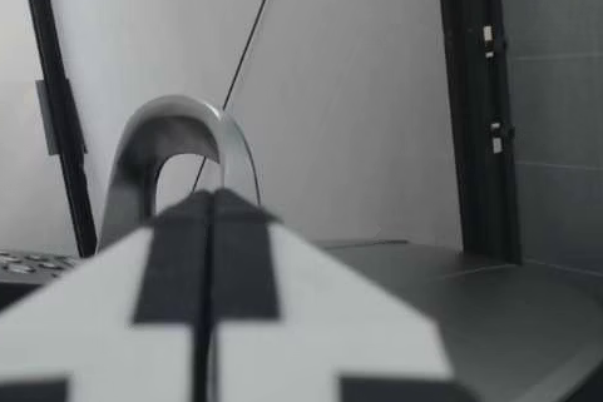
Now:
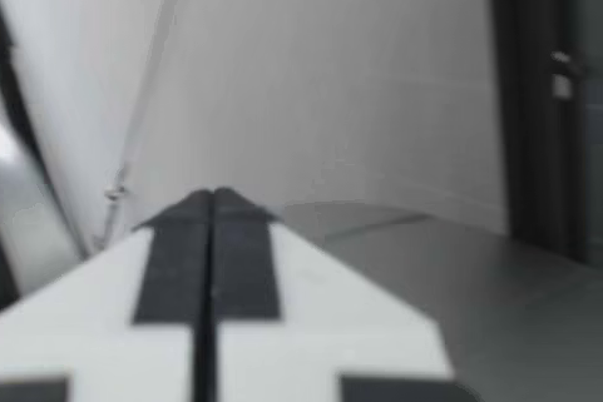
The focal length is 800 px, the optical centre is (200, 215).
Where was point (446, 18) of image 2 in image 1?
[425, 109]
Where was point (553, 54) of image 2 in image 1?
[492, 123]
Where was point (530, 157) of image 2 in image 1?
[478, 195]
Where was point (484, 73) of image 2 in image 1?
[451, 146]
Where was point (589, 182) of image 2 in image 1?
[521, 216]
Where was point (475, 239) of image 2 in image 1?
[441, 254]
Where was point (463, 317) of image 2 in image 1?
[424, 286]
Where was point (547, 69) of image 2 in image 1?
[488, 134]
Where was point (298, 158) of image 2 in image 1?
[318, 226]
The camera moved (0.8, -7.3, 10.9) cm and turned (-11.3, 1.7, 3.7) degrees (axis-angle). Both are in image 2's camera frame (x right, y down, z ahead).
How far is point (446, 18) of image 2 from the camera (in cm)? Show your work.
Same point in image 1: (425, 109)
Lens distortion: small
Corrected for the turn = (425, 109) rotated by (11.3, -1.7, -3.7) degrees = (397, -71)
Disparity in y = -71 - 18 = -89 px
Pixels from centre = -71 - 215 = -286 px
Depth = (focal length · move down - pixels from centre · move ahead) / disparity = (800 · (-7.3) - (-286) · 10.9) / (-89) = (-5840 - (-3117.4)) / (-89) = -2722.6 / (-89) = 30.6 cm
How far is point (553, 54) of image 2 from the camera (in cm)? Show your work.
Same point in image 1: (492, 123)
Lens distortion: small
Corrected for the turn = (492, 123) rotated by (11.3, -1.7, -3.7) degrees = (466, -60)
Disparity in y = -60 - 54 = -114 px
Pixels from centre = -60 - 215 = -275 px
Depth = (focal length · move down - pixels from centre · move ahead) / disparity = (800 · (-7.3) - (-275) · 10.9) / (-114) = (-5840 - (-2997.5)) / (-114) = -2842.5 / (-114) = 24.9 cm
